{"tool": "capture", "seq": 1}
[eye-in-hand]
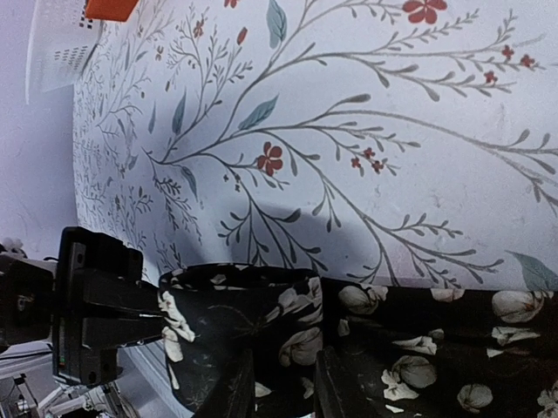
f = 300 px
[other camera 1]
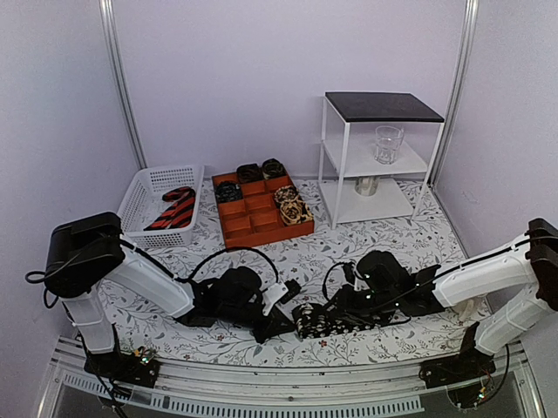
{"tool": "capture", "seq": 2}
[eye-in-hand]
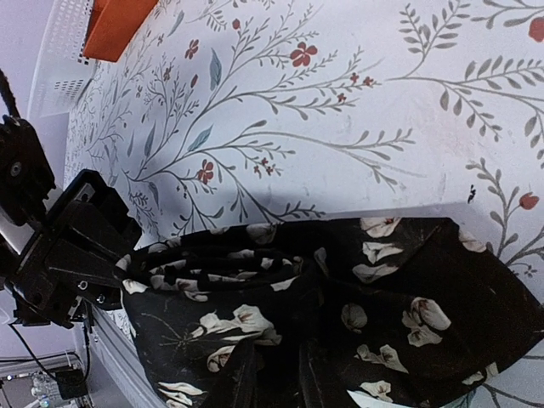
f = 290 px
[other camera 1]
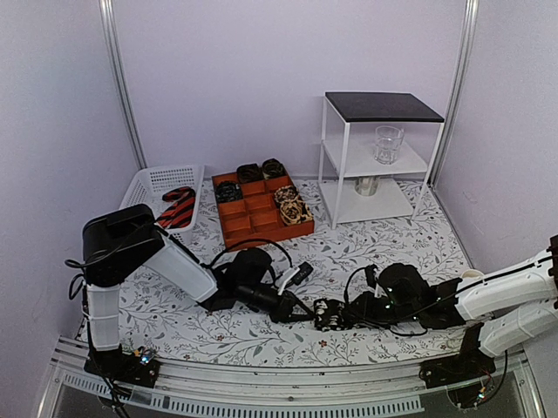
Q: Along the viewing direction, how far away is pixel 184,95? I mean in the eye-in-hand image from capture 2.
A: Around 19.0 cm.
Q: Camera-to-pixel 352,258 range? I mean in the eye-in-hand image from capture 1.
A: About 10.9 cm.
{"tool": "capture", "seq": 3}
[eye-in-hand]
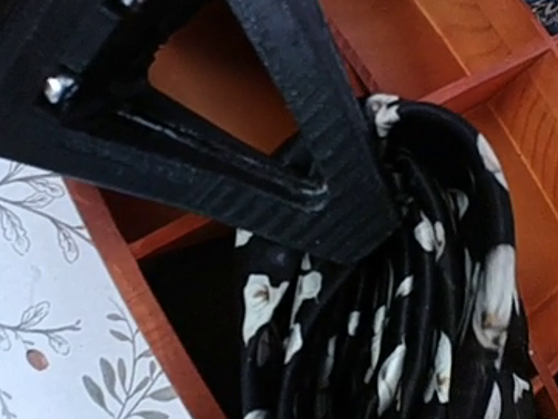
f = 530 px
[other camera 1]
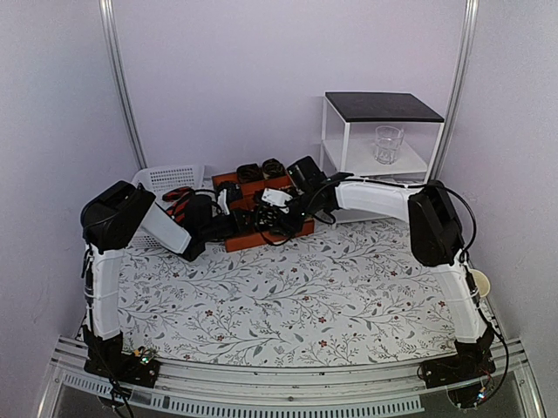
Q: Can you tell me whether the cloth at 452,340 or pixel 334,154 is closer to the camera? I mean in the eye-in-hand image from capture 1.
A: The cloth at 452,340, it seems.
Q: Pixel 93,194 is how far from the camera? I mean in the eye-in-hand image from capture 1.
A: Looks like 39.3 cm.
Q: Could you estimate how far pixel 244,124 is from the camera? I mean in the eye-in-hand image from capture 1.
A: It's about 13.9 cm away.
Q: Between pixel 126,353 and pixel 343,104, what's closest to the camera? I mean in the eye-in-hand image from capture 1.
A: Pixel 343,104 is nearer.
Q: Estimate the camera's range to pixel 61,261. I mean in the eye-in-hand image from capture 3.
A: I'd say 16.1 cm.
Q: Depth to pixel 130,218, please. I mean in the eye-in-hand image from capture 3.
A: 16.4 cm from the camera.
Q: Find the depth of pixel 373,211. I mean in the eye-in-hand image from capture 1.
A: Somewhere near 10.1 cm.
